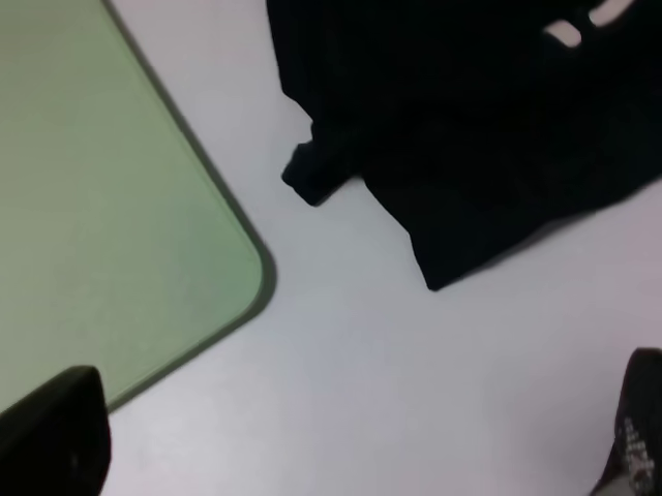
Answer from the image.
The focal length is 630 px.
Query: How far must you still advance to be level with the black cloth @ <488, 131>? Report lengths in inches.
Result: 11.9
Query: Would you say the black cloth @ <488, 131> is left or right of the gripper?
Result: right
